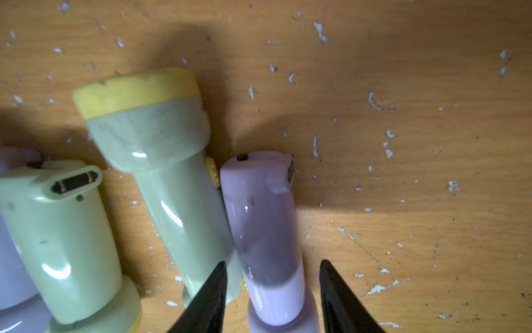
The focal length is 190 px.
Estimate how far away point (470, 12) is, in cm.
8.7
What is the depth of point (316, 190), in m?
0.118
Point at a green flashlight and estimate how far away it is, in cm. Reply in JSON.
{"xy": [173, 196], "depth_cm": 8.3}
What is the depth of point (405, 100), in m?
0.100
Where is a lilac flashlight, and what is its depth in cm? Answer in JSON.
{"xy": [258, 201], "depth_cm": 8.5}
